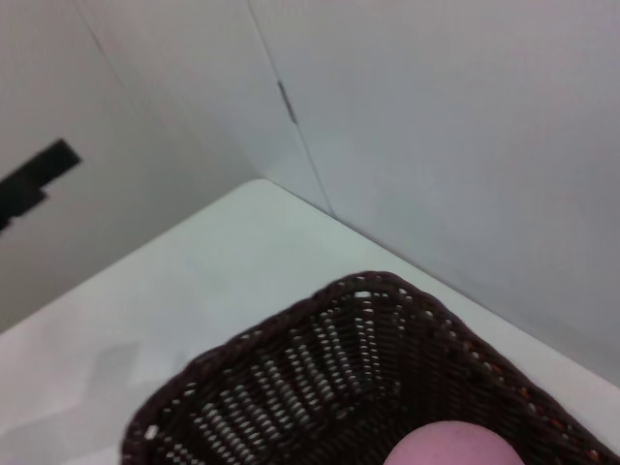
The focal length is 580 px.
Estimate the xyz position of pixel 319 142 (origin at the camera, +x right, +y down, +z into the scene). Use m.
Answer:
(0.003, -0.089, 0.570)

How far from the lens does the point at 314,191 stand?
676mm

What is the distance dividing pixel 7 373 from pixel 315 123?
1.540ft

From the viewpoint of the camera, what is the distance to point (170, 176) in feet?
3.591

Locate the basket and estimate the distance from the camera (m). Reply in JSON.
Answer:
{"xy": [330, 387], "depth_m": 0.467}

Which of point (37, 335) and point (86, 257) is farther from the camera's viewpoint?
point (86, 257)

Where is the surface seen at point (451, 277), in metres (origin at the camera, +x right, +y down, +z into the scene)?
(0.121, 0.039, 0.526)

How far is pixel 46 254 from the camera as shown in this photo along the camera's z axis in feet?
3.376

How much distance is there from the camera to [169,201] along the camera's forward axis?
3.647 feet

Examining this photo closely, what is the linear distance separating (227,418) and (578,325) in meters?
0.255

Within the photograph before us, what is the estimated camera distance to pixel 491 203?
39.3 cm

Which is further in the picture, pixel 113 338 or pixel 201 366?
pixel 113 338

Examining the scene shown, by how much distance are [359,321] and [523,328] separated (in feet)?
0.447

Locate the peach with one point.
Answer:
(453, 445)

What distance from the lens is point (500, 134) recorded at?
1.110ft

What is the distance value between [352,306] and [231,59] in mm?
318

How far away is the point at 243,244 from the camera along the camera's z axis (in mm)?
734

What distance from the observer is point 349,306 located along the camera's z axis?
0.445 m

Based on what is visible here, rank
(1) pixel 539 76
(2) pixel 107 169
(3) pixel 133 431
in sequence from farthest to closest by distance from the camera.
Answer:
(2) pixel 107 169, (3) pixel 133 431, (1) pixel 539 76
